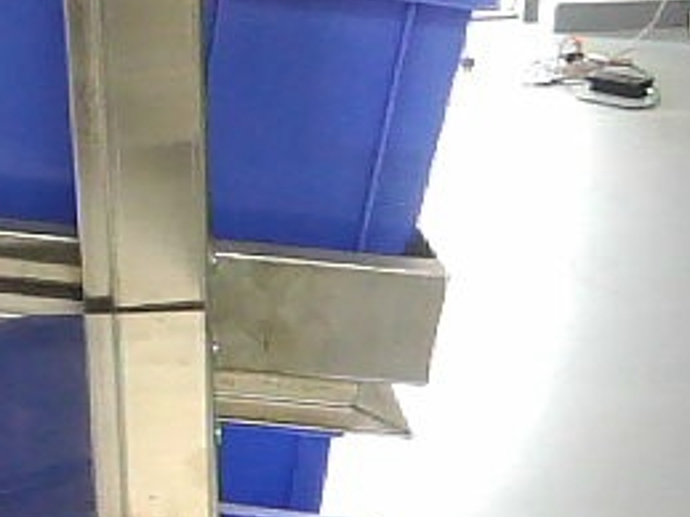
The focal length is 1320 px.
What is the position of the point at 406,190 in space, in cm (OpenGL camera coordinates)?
(3.3, 3.7, -74.7)

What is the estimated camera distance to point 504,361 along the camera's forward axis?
2725mm

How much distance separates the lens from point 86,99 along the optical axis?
0.605 metres

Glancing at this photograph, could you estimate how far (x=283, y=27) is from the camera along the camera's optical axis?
70.2 cm

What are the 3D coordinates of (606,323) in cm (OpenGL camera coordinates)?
(54.4, -14.2, -290.3)

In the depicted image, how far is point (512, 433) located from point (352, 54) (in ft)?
5.866

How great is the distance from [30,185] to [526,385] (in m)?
1.999

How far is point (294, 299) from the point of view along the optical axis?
27.94 inches

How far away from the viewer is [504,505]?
218.0 centimetres

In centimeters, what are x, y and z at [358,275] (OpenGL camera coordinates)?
(0.7, -0.9, -71.0)

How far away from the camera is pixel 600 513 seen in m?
2.161

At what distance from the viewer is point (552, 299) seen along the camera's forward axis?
303.0 cm

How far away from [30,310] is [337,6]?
224 mm

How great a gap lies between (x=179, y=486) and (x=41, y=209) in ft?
0.932

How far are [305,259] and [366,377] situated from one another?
76 mm

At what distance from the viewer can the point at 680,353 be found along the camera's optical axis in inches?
108.62

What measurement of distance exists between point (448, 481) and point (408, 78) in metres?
1.604

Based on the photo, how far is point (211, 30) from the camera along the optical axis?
0.696 metres
